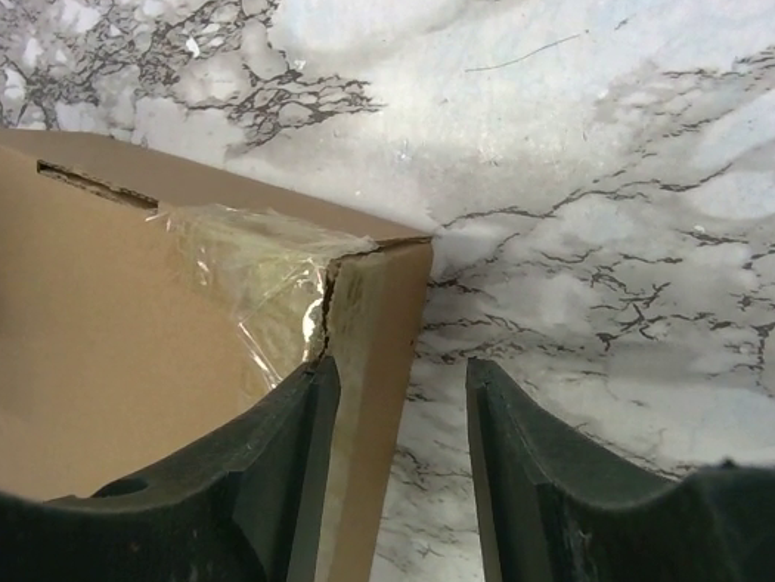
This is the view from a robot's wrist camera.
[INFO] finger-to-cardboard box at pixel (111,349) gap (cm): 10.6
